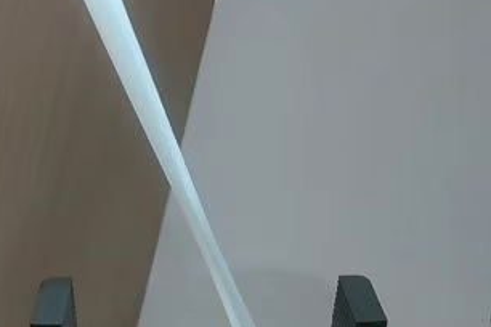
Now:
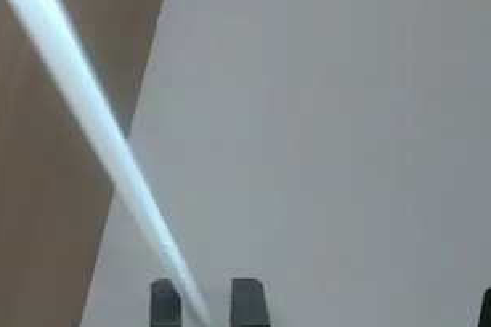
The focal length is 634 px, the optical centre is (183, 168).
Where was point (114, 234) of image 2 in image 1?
[172, 222]
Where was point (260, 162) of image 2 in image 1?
[312, 151]
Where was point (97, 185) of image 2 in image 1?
[154, 174]
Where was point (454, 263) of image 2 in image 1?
out of view
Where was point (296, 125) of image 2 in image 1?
[347, 114]
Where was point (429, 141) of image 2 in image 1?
[482, 126]
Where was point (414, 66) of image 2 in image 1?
[466, 51]
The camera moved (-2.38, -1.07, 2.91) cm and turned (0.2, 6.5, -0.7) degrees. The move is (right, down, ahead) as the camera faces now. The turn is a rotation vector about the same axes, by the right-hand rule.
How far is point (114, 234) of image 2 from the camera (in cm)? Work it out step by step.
Match in image 1: (172, 222)
Lens distortion: small
With the camera's turn undone = (172, 222) rotated by (-0.2, -6.5, 0.7) degrees = (99, 224)
Disparity in x = 99 - 114 = -15 px
Pixels from centre = 99 - 183 = -84 px
Depth = (focal length * move right - pixels from centre * move ahead) / disparity = (634 * (-2.38) - (-84) * 2.91) / (-15) = (-1508.92 - (-244.44)) / (-15) = -1264.48 / (-15) = 84.3 cm
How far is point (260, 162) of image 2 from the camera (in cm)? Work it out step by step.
Match in image 1: (312, 151)
Lens distortion: small
With the camera's turn undone = (312, 151) rotated by (-0.2, -6.5, 0.7) degrees = (239, 155)
Disparity in x = 239 - 260 = -21 px
Pixels from centre = 239 - 183 = 56 px
Depth = (focal length * move right - pixels from centre * move ahead) / disparity = (634 * (-2.38) - 56 * 2.91) / (-21) = (-1508.92 - 162.96) / (-21) = -1671.88 / (-21) = 79.6 cm
